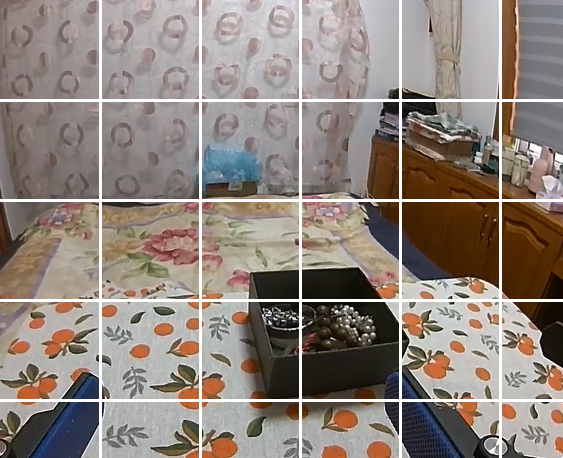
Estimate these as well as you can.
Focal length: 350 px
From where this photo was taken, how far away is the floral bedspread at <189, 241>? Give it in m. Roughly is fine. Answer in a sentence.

It's roughly 1.2 metres from the lens.

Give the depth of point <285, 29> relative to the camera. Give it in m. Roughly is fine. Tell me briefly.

Depth: 1.9 metres.

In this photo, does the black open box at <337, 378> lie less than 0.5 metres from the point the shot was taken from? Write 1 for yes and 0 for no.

1

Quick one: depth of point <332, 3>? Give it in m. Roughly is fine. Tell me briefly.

Estimated at 1.9 metres.

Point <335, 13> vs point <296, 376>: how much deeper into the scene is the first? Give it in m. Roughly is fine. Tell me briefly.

About 1.6 metres further away.

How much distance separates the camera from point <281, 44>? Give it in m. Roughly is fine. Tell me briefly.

1.9 metres from the camera.

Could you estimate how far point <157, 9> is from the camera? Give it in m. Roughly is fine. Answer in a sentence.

I'd estimate 1.7 metres.

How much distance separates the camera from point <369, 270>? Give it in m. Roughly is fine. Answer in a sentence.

That's 1.1 metres.

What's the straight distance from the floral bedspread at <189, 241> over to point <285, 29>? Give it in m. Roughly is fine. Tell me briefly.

Around 1.5 metres, point to point.

